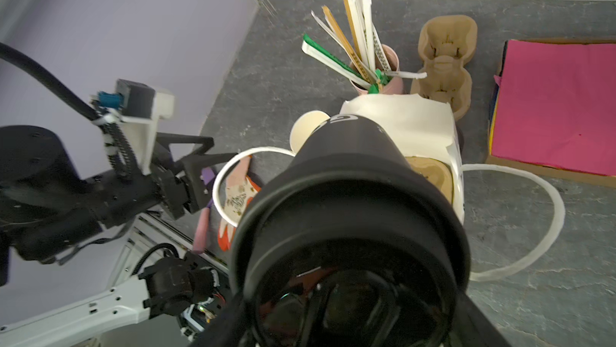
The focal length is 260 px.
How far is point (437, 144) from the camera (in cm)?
25.4
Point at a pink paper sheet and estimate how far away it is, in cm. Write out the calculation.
Pixel: (578, 95)
Opposite edges: (576, 44), (577, 170)
Span in the image = sqrt((577 - 576)^2 + (170 - 44)^2) = 126 px
True span ≈ 19.6 cm
Depth = focal length * true span / span in the image = 260 * 19.6 / 126 = 40.4 cm
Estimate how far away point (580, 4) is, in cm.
49.4
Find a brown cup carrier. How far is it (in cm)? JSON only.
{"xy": [446, 44], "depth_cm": 52.6}
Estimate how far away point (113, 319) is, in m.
0.405
